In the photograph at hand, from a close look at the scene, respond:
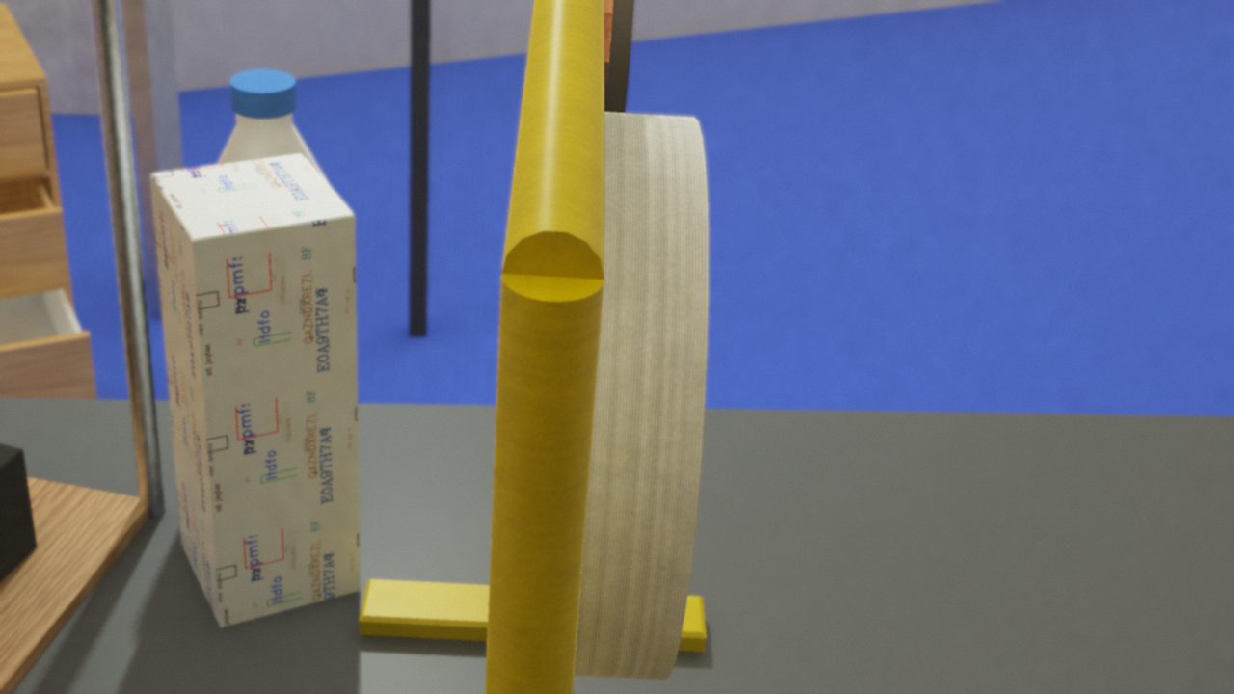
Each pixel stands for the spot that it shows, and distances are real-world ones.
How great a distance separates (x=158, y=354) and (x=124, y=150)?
83.27 inches

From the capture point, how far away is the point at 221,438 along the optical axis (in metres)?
0.674

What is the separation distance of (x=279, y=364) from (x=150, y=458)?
5.56 inches

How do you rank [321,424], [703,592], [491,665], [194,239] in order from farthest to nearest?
[703,592]
[321,424]
[194,239]
[491,665]

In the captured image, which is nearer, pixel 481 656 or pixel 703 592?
pixel 481 656

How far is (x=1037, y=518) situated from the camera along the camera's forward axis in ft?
2.775

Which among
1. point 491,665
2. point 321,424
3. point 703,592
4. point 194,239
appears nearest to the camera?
point 491,665

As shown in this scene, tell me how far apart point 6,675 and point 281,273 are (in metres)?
0.215

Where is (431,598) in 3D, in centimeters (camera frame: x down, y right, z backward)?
(11.7, -8.7, -73.4)

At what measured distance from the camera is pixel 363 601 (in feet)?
2.398

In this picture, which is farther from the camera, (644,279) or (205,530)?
(205,530)

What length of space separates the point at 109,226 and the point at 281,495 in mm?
2584

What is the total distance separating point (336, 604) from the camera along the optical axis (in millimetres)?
744

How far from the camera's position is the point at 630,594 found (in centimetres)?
25.1

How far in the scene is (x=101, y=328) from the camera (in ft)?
9.135

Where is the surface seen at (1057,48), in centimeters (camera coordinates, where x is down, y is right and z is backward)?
(-85.4, 126.0, -449.5)

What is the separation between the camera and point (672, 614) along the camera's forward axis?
0.254 metres

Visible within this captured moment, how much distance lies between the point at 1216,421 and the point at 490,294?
214.0cm

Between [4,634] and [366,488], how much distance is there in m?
0.197

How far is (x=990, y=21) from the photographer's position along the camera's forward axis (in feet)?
15.311

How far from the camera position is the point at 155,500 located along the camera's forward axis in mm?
785

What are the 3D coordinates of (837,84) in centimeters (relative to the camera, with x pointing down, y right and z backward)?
(-68.9, 57.7, -411.5)
